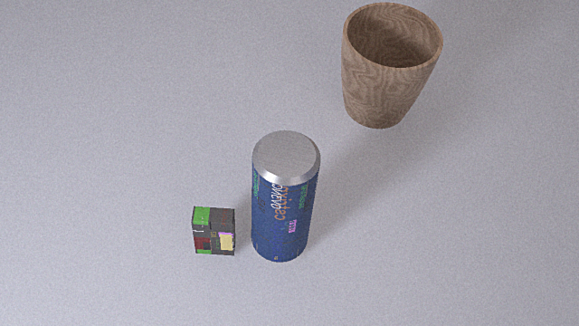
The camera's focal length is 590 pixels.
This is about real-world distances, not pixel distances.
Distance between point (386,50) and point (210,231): 11.5 inches
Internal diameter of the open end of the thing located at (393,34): 3.6 inches
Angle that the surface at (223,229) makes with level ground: 90°
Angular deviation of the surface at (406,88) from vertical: 6°
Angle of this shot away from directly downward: 36°
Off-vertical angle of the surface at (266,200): 0°
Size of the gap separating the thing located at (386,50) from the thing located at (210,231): 7.3 inches
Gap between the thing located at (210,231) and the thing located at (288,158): 0.6 inches
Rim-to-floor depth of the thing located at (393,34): 3.9 inches
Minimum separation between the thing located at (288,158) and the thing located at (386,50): 5.1 inches
